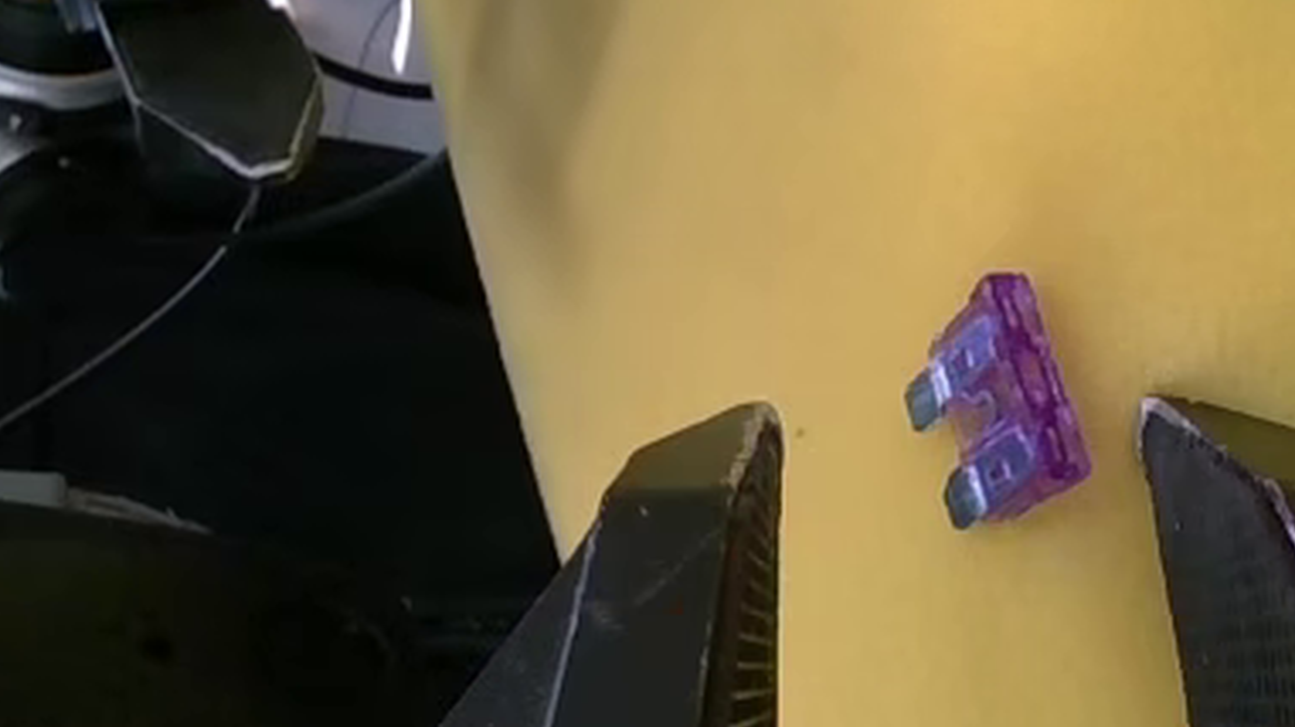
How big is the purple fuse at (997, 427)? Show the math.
True span ≈ 1.7 cm
Edges: (958, 314), (1026, 510)
Span in pixels = √((1026 - 958)² + (510 - 314)²) = 207 px
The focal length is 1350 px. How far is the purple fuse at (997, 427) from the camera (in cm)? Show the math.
Distance from the camera = focal length × true span / span in pixels = 1350 × 1.7 / 207 = 11.1 cm
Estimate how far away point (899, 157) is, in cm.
13.2
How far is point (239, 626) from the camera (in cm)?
26.5
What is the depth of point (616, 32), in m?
0.191
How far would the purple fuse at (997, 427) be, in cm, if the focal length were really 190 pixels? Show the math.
Distance from the camera = focal length × true span / span in pixels = 190 × 1.7 / 207 = 1.6 cm
